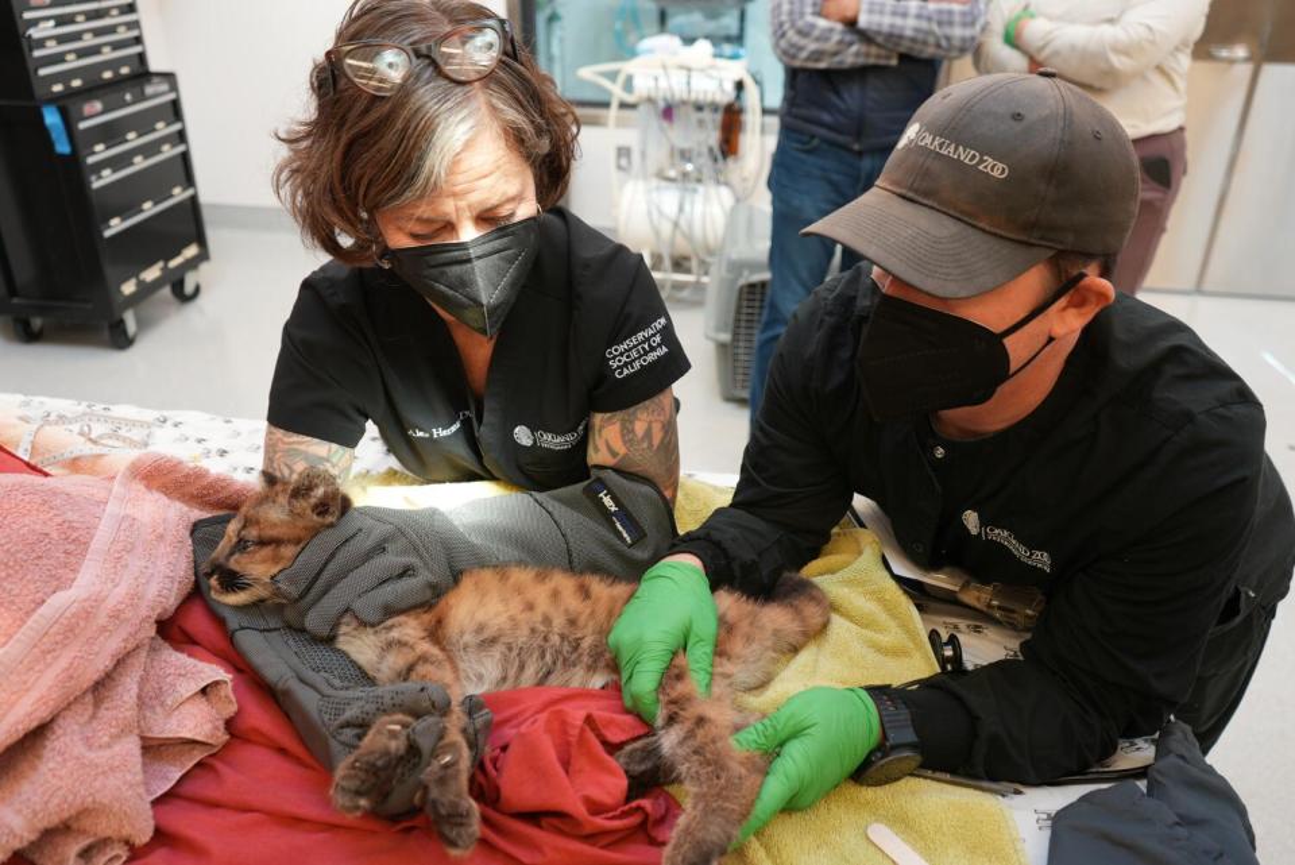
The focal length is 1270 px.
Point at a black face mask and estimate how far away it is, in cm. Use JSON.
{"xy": [935, 358], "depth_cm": 97.1}
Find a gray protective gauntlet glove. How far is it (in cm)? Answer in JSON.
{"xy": [472, 539], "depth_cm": 108.2}
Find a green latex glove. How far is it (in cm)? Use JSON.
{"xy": [664, 633], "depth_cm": 100.5}
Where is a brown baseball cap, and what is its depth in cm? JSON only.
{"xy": [993, 185], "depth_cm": 90.6}
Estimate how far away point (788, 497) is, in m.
1.15
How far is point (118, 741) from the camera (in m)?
0.86
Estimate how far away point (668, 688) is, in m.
0.98
